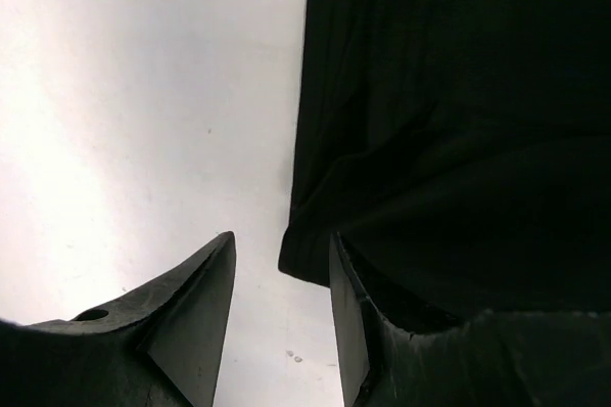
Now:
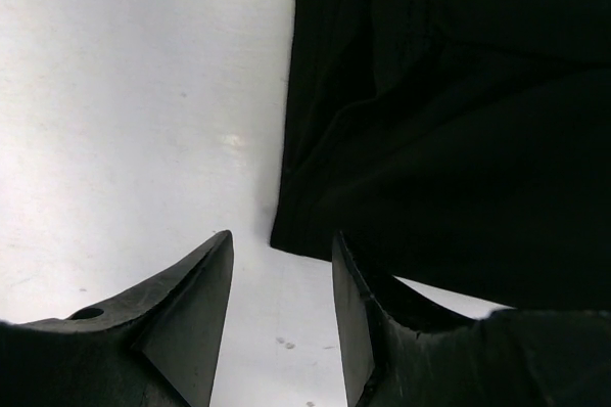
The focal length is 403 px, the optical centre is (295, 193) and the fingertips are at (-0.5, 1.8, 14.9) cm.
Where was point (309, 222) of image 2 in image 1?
[313, 252]
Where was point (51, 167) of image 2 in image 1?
[101, 183]
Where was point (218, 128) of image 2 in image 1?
[237, 163]
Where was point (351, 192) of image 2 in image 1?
[349, 230]
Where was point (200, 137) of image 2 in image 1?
[223, 169]
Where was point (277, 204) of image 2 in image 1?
[284, 233]
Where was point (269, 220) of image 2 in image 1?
[278, 247]
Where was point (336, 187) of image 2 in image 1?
[336, 225]
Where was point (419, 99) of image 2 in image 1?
[411, 153]
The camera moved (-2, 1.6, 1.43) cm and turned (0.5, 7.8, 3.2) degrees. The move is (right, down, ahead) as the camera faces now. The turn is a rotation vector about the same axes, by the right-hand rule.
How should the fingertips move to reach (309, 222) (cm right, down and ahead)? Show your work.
In image 1: (313, 252)
Lens distortion: small
Corrected for the turn = (313, 252) rotated by (-0.5, -7.8, -3.2) degrees = (261, 256)
Parallax in x = 261 − 309 = -48 px
Pixels from centre = 261 − 295 = -34 px
Depth = (focal length × move right − pixels from centre × move ahead) / parallax = (403 × (-2) − (-34) × 1.43) / (-48) = (-806 − (-48.62)) / (-48) = -757.38 / (-48) = 15.8 cm
Right of the camera = (x − centre x) × depth / focal length = (309 − 295) × 15.8 / 403 = 0.5 cm
Down from the camera = (y − centre y) × depth / focal length = (222 − 193) × 15.8 / 403 = 1.1 cm
From the fingertips = (right, down, depth) − fingertips = (0.5, 1.1, 15.8) − (-0.5, 1.8, 14.9) = (1.0, -0.7, 0.9) cm
Is that point where the fingertips would close? maybe
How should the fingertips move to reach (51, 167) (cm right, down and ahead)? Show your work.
In image 1: (101, 183)
Lens distortion: small
Corrected for the turn = (101, 183) rotated by (-0.5, -7.8, -3.2) degrees = (28, 199)
Parallax in y = 199 − 167 = 32 px
Pixels from centre = 199 − 193 = 6 px
Depth = (focal length × move down − pixels from centre × move ahead) / parallax = (403 × 1.6 − 6 × 1.43) / 32 = (644.8 − 8.58) / 32 = 636.22 / 32 = 19.9 cm
Right of the camera ≈ -12.2 cm
Down from the camera ≈ -1.3 cm
From the fingertips = (right, down, depth) − fingertips = (-12.2, -1.3, 19.9) − (-0.5, 1.8, 14.9) = (-11.7, -3.1, 5.0) cm
Is that point where the fingertips would close? no
